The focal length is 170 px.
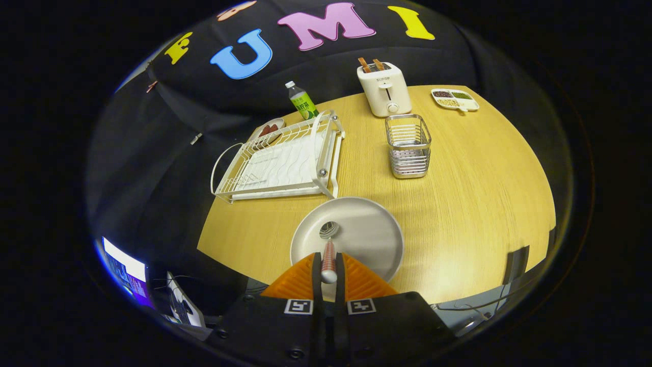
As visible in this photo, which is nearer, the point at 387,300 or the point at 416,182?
the point at 387,300

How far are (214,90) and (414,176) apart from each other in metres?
1.052

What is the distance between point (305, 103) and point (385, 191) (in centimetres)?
41.2

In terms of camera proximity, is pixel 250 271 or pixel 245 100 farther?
pixel 245 100

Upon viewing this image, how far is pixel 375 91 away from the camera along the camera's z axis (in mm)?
348

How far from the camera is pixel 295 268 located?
110 millimetres

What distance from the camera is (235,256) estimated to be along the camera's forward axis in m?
0.374

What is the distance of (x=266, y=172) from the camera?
499mm

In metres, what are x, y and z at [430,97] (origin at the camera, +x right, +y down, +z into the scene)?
(0.342, -0.365, 0.409)

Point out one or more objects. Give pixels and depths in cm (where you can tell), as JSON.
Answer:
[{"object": "plate", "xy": [367, 234], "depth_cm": 26.5}, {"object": "wood-grain table", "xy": [473, 193], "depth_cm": 21.0}, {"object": "square metal wire basket", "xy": [408, 146]}, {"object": "spoon", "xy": [328, 255]}, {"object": "cream toaster", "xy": [383, 89], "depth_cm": 33.4}, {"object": "white wire dish rack", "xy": [277, 163]}]

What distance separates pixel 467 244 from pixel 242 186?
24.80 inches

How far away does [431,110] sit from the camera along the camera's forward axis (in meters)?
0.371

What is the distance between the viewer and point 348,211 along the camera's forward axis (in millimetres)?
301

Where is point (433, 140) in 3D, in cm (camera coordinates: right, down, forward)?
(23.6, -12.9, 31.3)

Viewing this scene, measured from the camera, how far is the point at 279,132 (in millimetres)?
486

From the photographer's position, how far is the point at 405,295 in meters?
0.063

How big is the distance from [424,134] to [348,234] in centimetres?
24.9
